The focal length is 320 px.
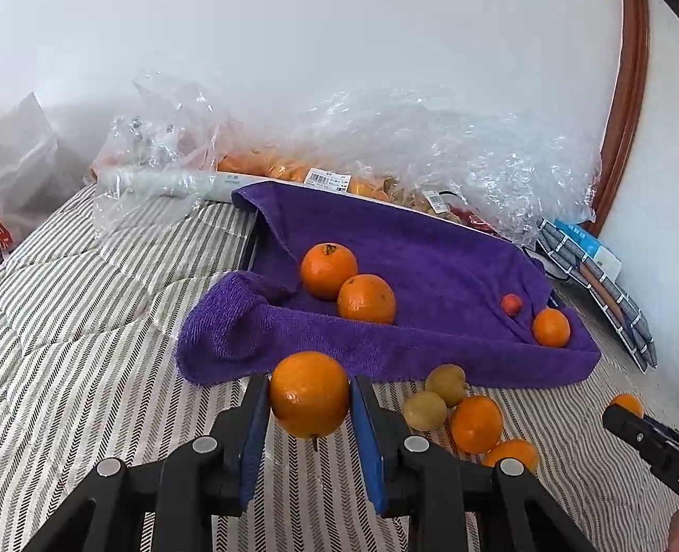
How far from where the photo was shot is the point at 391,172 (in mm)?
454

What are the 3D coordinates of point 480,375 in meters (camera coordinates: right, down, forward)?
(0.099, 0.067, 0.201)

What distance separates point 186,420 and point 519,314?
1.009ft

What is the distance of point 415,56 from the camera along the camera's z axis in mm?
413

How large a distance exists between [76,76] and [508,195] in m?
0.71

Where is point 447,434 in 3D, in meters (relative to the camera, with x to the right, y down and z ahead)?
(0.066, 0.092, 0.167)

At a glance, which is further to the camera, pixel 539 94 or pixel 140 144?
pixel 539 94

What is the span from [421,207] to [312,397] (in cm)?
36.4

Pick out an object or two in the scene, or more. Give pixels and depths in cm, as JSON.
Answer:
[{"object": "purple towel tray", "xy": [420, 352], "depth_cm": 18.4}, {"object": "small red fruit", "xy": [511, 304], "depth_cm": 28.3}]

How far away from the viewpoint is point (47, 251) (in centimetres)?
19.9

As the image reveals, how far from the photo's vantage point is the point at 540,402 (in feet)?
0.69

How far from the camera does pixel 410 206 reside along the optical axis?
419 millimetres

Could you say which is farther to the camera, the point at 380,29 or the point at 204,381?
the point at 380,29

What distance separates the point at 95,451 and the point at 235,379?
0.288 feet

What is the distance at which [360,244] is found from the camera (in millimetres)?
325

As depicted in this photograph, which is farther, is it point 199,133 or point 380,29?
point 380,29

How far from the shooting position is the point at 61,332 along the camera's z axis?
0.478 ft

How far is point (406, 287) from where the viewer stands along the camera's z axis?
11.18 inches
